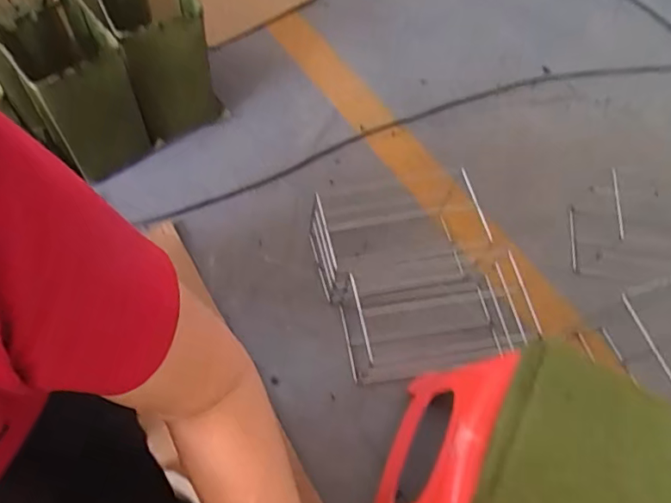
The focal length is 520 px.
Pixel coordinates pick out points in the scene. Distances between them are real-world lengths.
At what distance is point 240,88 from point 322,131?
0.20m

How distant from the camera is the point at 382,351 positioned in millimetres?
851

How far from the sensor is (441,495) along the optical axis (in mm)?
524

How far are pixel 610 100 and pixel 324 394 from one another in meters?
0.95

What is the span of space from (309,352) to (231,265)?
0.672 ft

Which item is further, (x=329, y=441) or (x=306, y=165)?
(x=306, y=165)

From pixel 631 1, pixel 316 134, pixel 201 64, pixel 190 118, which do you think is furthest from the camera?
pixel 631 1

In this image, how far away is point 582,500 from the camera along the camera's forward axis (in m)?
0.46

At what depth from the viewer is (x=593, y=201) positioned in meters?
0.97

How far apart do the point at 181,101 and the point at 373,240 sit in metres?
0.42

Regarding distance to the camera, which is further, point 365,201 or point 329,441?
point 365,201

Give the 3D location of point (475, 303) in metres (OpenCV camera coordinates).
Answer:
(0.234, 0.088, 0.900)

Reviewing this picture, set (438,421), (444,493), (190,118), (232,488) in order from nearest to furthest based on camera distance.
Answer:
1. (232,488)
2. (444,493)
3. (438,421)
4. (190,118)

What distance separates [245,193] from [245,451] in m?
0.67

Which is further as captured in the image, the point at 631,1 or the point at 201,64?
the point at 631,1

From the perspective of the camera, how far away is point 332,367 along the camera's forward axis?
83.0cm

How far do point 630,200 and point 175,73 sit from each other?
816 mm

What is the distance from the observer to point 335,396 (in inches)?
31.96

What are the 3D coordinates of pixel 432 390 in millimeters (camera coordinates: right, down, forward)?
(128, 184, 701)

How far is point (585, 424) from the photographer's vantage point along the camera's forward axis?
47.7cm

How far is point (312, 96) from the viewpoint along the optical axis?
1.07 metres

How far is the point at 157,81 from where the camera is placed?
2.788 ft

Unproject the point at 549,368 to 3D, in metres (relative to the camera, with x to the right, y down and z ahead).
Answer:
(0.201, 0.110, 0.507)
